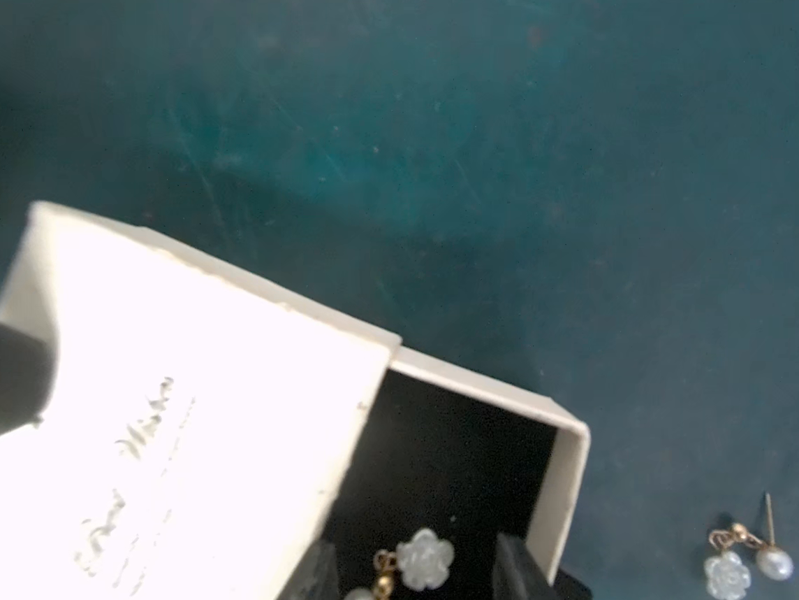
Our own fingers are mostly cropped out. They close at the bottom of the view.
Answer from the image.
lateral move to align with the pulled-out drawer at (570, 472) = 38 millimetres to the right
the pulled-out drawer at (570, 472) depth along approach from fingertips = 16 millimetres
